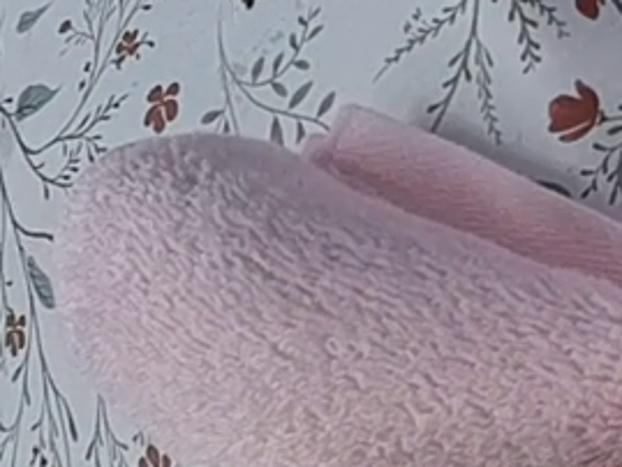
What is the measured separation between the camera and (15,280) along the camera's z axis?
0.870 ft

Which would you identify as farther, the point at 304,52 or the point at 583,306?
the point at 304,52

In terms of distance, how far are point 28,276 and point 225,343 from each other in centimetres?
17.3

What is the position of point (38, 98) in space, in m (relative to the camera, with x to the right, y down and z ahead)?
(-0.104, -0.048, 0.285)

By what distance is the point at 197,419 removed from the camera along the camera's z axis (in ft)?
0.36

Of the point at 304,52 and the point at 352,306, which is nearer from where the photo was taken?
the point at 352,306

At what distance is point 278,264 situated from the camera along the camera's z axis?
10.9 centimetres

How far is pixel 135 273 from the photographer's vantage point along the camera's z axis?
0.390ft

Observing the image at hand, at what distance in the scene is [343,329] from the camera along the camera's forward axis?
101 mm

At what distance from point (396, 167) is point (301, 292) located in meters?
0.05

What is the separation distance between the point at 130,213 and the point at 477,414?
0.205 ft

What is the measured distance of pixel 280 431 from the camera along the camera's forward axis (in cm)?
10.3

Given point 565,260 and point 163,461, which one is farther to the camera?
point 163,461

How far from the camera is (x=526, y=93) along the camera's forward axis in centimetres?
15.3

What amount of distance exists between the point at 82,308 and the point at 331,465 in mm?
51

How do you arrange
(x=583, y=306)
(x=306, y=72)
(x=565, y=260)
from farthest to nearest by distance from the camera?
(x=306, y=72) → (x=565, y=260) → (x=583, y=306)

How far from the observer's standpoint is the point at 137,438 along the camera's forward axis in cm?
20.6

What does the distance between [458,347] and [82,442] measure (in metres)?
0.16

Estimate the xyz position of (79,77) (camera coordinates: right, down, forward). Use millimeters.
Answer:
(-83, -53, 267)

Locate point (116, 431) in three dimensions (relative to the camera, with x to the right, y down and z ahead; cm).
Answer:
(-5.5, 5.5, 21.3)

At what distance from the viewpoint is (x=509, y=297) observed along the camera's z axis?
97 mm

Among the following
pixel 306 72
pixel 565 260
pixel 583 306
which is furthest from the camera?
pixel 306 72

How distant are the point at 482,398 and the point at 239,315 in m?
0.04
